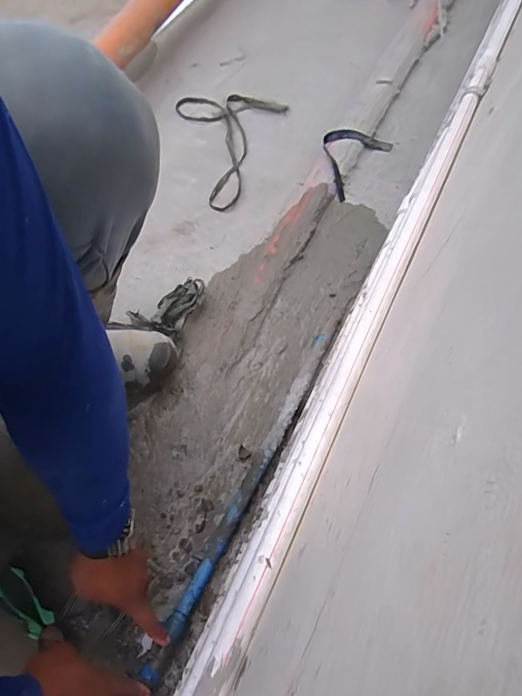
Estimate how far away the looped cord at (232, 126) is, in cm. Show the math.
Opposite edges: (228, 95), (228, 211)
Real size: about 26.6 cm
Size in pixels = 211 - 95 = 116 px
Focal length: about 440 px
Depth = focal length * real size / size in pixels = 440 * 26.6 / 116 = 100.9 cm
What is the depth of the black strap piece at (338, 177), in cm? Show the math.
Opposite edges: (392, 143), (339, 201)
Real size: about 17.7 cm
Size in pixels = sqrt((392 - 339)^2 + (201 - 143)^2) = 79 px
Depth = focal length * real size / size in pixels = 440 * 17.7 / 79 = 98.6 cm
